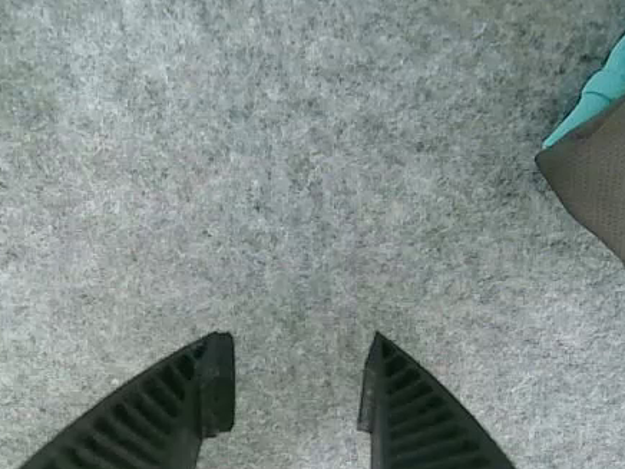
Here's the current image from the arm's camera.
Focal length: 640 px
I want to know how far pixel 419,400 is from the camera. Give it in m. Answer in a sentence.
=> Pixel 419,400 lies at roughly 0.110 m from the camera.
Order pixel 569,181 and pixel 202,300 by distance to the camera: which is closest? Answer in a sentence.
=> Checking pixel 569,181 against pixel 202,300, the one with less depth is pixel 569,181.
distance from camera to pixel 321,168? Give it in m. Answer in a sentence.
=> The camera sees pixel 321,168 at a depth of 0.209 m.
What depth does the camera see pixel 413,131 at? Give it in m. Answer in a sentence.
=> Pixel 413,131 sits 0.206 m from the camera.
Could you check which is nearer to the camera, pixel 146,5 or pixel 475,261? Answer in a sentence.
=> Of pixel 146,5 and pixel 475,261, the shallower in depth is pixel 146,5.
